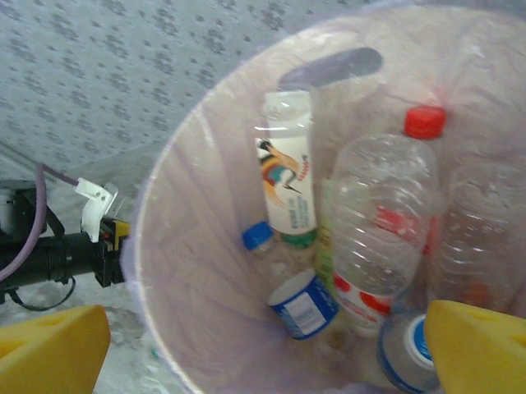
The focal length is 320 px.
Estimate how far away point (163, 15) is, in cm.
53.8
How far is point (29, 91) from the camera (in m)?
0.69
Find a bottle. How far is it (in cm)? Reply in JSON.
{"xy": [384, 178], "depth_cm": 19.3}
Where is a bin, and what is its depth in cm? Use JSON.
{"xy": [455, 57], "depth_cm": 21.8}
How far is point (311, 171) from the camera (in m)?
0.26
